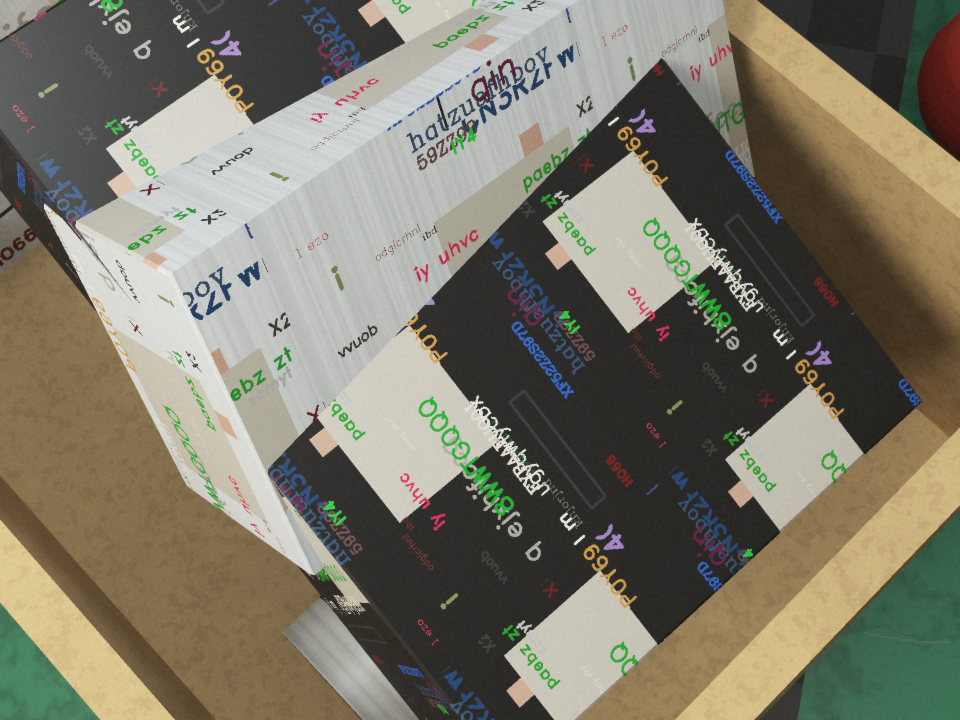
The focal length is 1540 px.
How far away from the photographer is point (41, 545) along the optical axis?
17.23 inches

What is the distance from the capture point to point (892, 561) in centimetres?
37.6

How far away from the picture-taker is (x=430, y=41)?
14.99 inches

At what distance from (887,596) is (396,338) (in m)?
0.210

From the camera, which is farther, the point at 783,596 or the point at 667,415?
the point at 783,596

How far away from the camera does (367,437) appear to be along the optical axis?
14.45 inches

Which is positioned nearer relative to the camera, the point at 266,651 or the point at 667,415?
the point at 667,415

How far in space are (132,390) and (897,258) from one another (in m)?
0.256

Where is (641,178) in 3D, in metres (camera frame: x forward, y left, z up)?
(0.396, -0.042, 0.047)

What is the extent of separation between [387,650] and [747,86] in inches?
7.54

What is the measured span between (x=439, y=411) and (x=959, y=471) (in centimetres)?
13.0

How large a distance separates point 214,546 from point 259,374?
0.172 metres

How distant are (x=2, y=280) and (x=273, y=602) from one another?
0.507 ft

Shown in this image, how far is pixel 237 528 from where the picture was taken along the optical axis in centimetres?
50.8

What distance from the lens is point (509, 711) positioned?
367 millimetres

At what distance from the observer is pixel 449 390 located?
374mm

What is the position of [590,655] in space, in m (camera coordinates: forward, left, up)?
(0.374, -0.027, -0.072)

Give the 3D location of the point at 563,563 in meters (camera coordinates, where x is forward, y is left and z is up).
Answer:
(0.376, -0.020, -0.050)

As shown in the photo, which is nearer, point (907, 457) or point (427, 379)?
point (427, 379)

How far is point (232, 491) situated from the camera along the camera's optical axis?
1.275 feet

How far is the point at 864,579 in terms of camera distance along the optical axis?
37.5 cm
